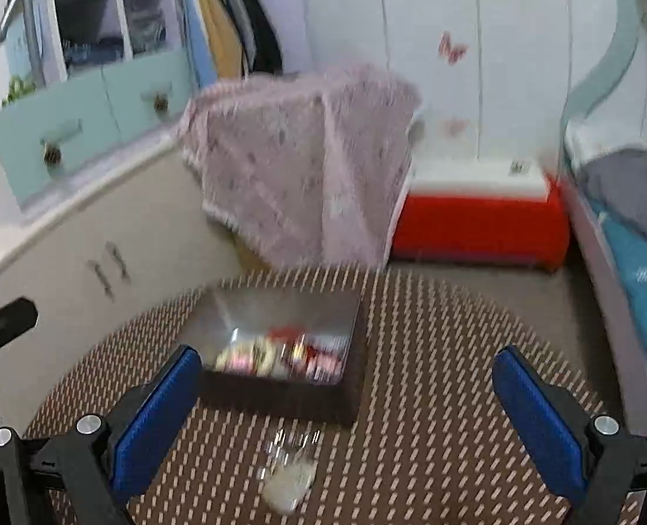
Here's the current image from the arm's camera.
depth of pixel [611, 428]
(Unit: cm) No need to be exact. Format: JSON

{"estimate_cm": 6}

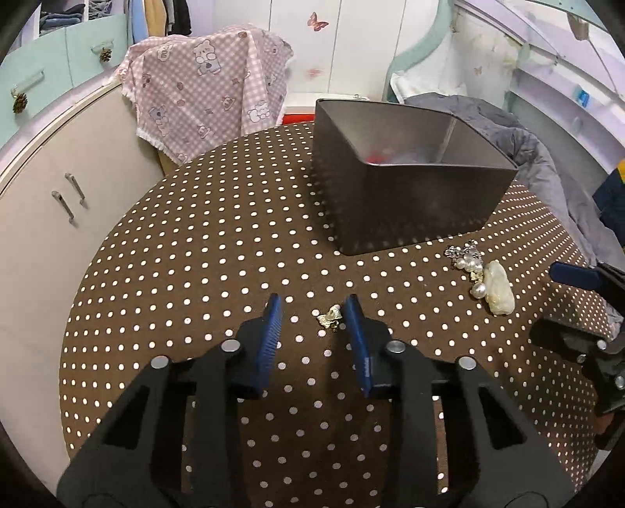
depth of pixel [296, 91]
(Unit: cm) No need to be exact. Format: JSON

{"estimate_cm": 130}

